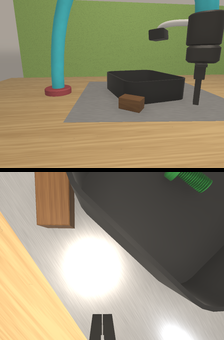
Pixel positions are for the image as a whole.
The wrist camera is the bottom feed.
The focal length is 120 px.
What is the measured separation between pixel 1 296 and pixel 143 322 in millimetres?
208

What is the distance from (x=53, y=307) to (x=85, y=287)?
56 mm

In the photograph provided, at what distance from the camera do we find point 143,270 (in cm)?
17.9

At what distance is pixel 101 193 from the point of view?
15.9 cm

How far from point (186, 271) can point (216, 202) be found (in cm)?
9.9

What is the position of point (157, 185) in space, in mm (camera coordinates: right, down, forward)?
(58, -91, 166)

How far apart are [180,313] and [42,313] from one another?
0.203m

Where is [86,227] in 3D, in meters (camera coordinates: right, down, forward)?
(-0.035, -0.039, 0.164)

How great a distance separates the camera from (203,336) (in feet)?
0.661

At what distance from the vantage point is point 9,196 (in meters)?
0.148

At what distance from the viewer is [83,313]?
17.6 cm

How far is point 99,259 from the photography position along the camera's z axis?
0.559ft

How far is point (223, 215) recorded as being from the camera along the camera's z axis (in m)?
0.181

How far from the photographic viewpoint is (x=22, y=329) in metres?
0.168

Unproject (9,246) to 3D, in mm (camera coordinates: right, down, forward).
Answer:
(-140, -13, 155)

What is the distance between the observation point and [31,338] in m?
0.171
